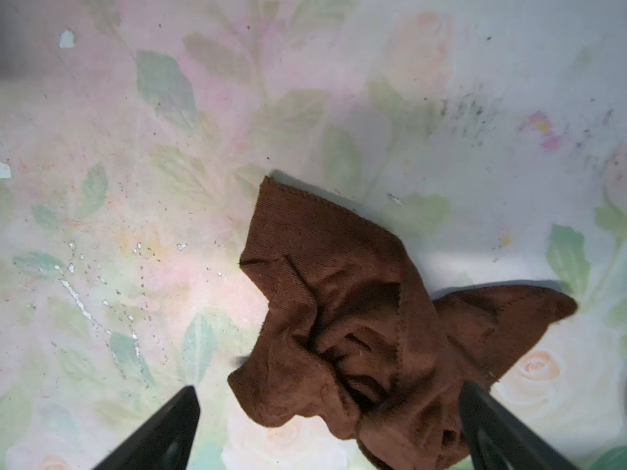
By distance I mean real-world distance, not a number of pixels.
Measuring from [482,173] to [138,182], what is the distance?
0.771 feet

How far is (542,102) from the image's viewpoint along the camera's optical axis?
17.0cm

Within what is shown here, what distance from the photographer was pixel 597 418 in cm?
19.4

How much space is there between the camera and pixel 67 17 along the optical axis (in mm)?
176

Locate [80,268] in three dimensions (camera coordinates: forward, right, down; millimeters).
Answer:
(195, -169, 23)

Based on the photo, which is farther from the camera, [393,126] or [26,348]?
[26,348]

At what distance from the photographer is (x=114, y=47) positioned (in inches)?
6.97

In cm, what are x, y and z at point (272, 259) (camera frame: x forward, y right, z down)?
(18.7, -2.9, 1.7)

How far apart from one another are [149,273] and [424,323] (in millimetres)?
191

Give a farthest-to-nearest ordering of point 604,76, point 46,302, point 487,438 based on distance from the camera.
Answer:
point 46,302 > point 604,76 > point 487,438

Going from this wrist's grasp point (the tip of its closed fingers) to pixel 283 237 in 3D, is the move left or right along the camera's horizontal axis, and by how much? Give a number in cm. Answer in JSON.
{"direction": "left", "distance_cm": 2.3}

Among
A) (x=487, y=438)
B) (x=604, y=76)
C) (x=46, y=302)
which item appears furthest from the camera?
(x=46, y=302)

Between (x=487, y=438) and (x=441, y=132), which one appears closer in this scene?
(x=487, y=438)

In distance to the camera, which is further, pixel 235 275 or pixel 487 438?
pixel 235 275

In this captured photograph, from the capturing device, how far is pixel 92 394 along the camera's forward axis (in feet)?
0.68

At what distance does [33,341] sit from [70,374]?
0.04 m

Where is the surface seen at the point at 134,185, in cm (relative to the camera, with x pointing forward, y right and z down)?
(18.6, -12.4, -3.1)

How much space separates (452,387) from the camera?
160 millimetres

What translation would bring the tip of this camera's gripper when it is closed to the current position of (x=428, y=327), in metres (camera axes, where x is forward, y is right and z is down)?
(0.064, 0.067, 0.000)

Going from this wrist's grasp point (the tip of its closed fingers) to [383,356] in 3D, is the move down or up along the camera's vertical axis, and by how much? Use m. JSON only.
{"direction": "down", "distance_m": 0.025}

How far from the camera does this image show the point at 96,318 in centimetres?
19.9

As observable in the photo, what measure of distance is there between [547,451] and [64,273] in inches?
10.80

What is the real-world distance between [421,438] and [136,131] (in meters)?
0.26

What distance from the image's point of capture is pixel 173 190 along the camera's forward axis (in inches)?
7.32

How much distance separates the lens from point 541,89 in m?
0.17

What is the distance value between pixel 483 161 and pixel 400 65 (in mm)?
81

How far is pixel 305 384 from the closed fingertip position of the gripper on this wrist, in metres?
0.09
